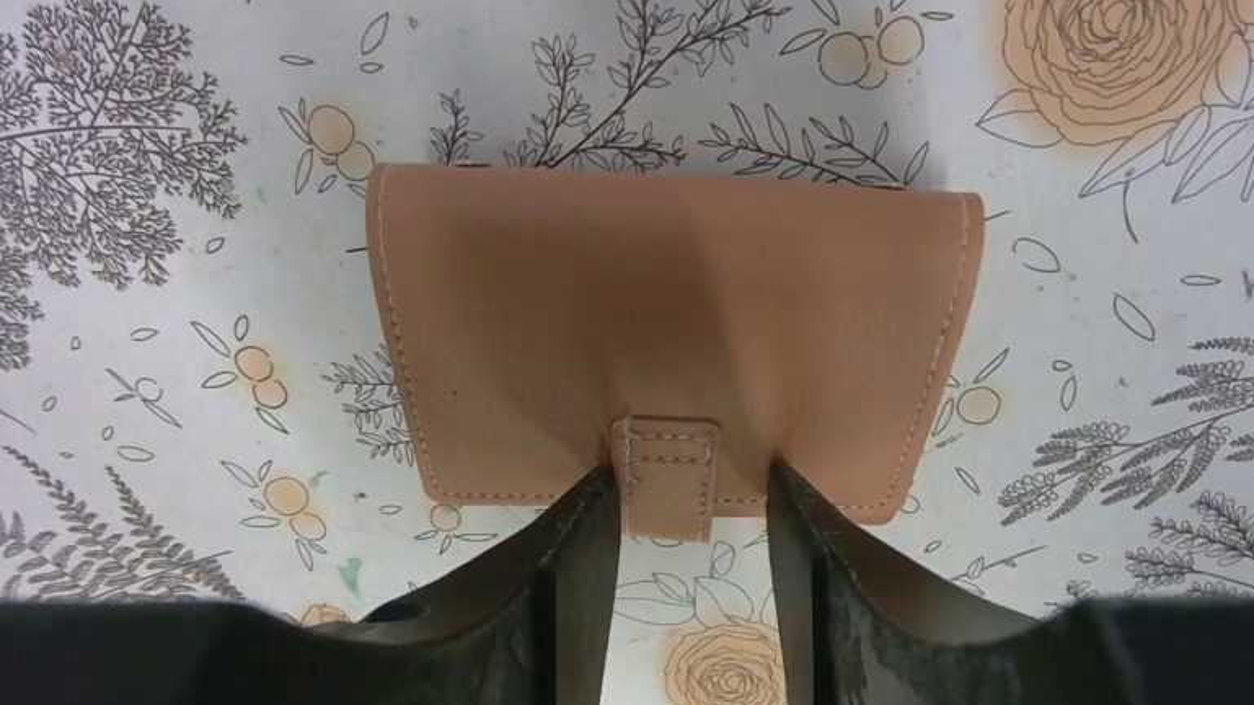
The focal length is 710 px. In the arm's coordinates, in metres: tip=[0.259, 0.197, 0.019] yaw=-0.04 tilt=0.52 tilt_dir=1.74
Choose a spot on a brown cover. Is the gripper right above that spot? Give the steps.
Brown cover: at (746, 305)
Going straight down, the gripper lands at: (694, 483)
Gap right in the image ≈ 0.010 m
Gap up in the image ≈ 0.040 m
Image right, in the arm's axes = (cos(yaw), sin(yaw)) = (cos(-0.04), sin(-0.04)) = (0.999, -0.040)
Image up, in the arm's axes = (-sin(yaw), cos(yaw)) = (0.040, 0.999)
Move = gap right × image right + gap up × image up = 0.010 × (0.999, -0.040) + 0.040 × (0.040, 0.999) = (0.012, 0.040) m
New position = tip + move = (0.259, 0.197) + (0.012, 0.040) = (0.271, 0.237) m
Distance to move = √(0.012² + 0.040²) = 0.042 m
Lined up (within 0.02 m)? 0.042 ≥ 0.02, so no
